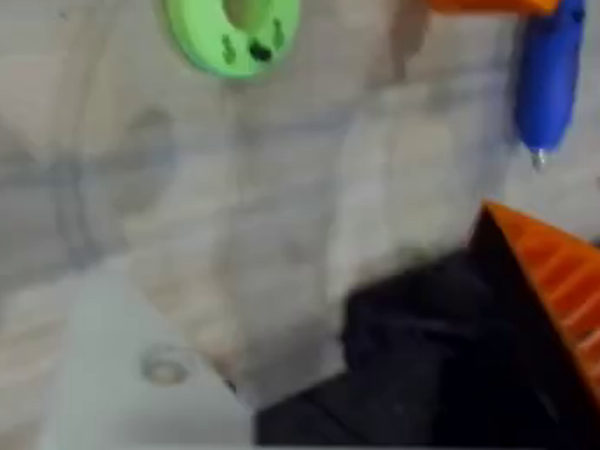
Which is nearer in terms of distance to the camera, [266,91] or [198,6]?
[198,6]

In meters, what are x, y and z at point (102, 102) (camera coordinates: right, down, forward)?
(-0.108, -0.067, 0.337)

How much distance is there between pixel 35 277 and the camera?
325mm

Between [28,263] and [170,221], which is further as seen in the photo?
[170,221]

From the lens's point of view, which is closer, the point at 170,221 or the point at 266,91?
the point at 170,221

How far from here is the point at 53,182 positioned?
0.324 metres

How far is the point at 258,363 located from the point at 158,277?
116 millimetres

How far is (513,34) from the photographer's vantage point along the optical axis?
2.050 feet

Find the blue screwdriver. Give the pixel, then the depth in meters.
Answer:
[555, 30], 0.607 meters

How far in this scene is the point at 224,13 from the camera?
1.197 feet

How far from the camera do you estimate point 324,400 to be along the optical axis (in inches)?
19.85

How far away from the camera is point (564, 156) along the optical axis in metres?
0.743

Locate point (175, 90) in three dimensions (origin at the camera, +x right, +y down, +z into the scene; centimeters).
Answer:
(-7.3, -8.0, 37.1)

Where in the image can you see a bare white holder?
(125, 393)

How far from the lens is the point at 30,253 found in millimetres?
321

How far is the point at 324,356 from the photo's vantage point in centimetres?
51.0

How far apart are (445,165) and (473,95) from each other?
0.225 ft

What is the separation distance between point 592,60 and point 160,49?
0.559m

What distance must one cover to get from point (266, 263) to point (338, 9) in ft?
0.606
